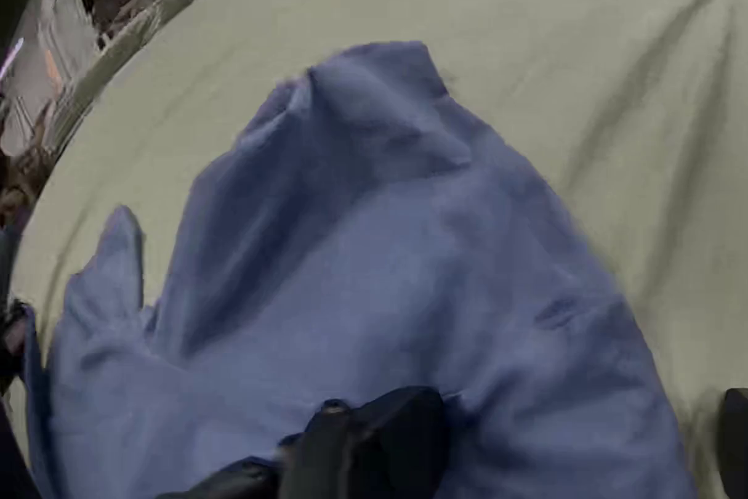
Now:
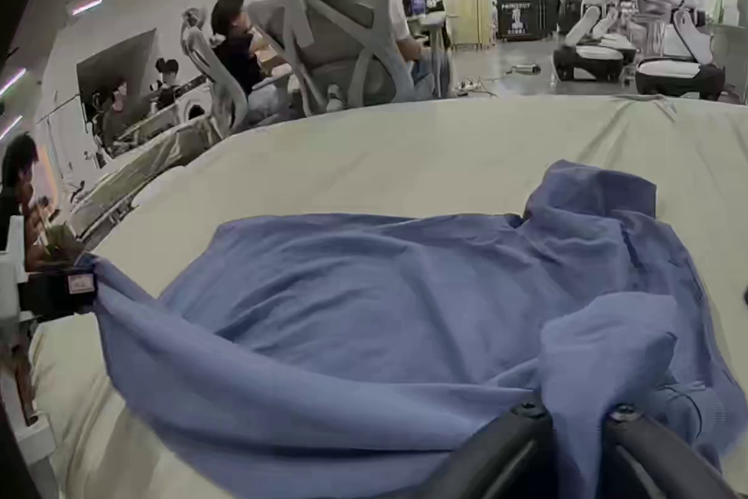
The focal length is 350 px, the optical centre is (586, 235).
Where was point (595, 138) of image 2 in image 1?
[661, 7]
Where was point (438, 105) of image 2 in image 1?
out of view
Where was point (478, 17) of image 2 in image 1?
out of view
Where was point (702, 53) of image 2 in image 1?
out of view
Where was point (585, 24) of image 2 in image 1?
out of view
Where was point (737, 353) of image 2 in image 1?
out of view
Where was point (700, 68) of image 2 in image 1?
out of view
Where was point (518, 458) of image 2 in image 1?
on the gripper
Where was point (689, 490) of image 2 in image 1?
on the gripper
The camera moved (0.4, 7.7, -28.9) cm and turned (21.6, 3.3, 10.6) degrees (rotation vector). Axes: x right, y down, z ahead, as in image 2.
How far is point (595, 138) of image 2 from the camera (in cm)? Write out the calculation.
Same point in image 1: (661, 7)
Lens distortion: too large to triangulate
Estimated depth ~ 58.8 cm
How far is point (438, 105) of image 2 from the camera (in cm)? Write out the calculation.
Same point in image 1: out of view, so can't triangulate
Estimated depth ~ 81.7 cm
